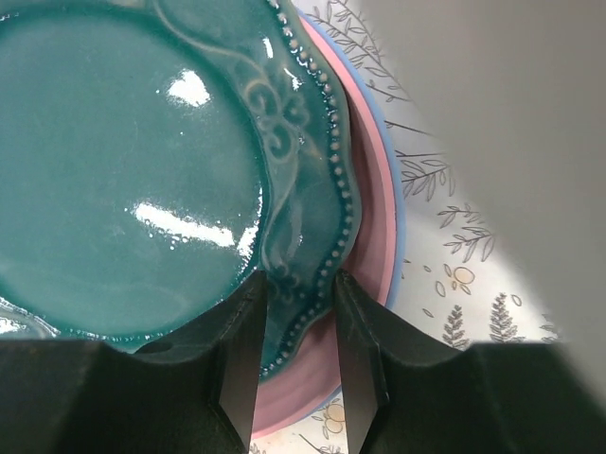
Prompt: Find the depth of the pink plate at [365, 218]. Answer in a sentence.
Response: It's about 5.5 inches away.

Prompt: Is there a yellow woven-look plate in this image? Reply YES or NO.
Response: NO.

Prompt: Tell me the distance from the viewpoint to point [248, 162]. Answer in a sentence.
Response: It's roughly 5.7 inches from the lens.

